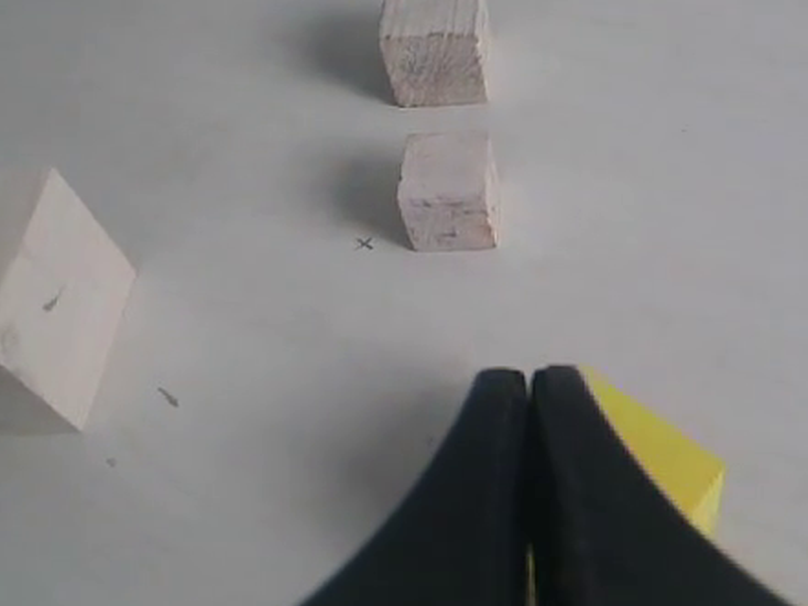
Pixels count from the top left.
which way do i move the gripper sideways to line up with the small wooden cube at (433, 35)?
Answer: left
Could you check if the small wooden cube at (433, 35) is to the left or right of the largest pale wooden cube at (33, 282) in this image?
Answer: right
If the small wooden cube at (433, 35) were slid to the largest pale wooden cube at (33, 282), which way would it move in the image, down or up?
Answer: down
